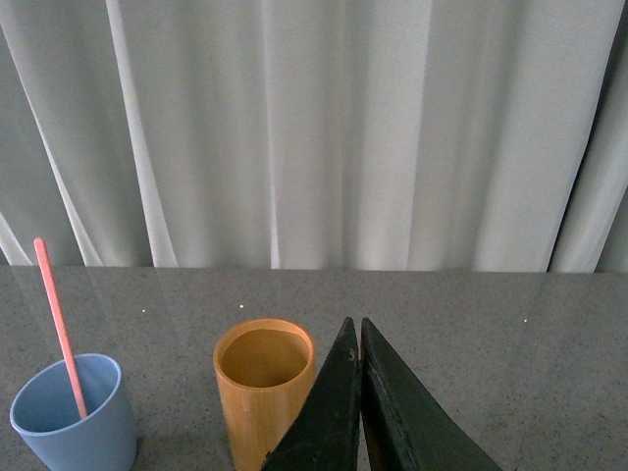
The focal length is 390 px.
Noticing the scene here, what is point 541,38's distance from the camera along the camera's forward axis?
18.62 inches

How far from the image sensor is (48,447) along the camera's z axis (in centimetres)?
28.7

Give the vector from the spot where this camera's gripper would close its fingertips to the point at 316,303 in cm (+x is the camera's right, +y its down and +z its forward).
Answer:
(-0.5, 7.0, 47.5)

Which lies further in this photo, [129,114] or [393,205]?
[393,205]

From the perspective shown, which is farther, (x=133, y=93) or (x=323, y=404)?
(x=133, y=93)

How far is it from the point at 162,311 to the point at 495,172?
526 mm

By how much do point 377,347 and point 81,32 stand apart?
60.4 cm

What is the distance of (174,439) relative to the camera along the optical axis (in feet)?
1.275

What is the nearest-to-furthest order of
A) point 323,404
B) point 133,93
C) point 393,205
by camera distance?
1. point 323,404
2. point 133,93
3. point 393,205

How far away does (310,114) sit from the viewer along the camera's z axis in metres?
0.524

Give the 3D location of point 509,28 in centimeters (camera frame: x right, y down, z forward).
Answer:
(24.2, -26.2, 47.8)

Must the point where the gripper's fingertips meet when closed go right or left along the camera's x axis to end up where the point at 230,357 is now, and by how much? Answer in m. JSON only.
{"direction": "left", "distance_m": 0.079}

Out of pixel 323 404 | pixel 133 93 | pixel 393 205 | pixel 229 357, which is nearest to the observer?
pixel 323 404

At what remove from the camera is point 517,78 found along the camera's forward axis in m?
0.502

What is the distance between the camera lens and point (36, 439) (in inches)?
11.06

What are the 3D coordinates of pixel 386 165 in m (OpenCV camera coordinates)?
(0.103, -0.108, 0.561)

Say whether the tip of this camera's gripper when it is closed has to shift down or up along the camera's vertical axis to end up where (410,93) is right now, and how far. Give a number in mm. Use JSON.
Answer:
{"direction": "up", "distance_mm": 210}

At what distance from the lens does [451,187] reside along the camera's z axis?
58.1cm

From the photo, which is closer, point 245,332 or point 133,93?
point 245,332

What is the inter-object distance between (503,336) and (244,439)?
36.2 cm

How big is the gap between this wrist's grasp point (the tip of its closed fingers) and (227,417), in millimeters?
261

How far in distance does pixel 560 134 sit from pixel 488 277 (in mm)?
232

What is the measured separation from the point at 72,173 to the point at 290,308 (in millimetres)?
378

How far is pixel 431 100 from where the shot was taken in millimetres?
500

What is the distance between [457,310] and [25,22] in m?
0.666

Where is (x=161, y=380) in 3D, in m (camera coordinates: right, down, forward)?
(-0.179, 0.164, 0.455)

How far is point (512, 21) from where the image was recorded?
0.473m
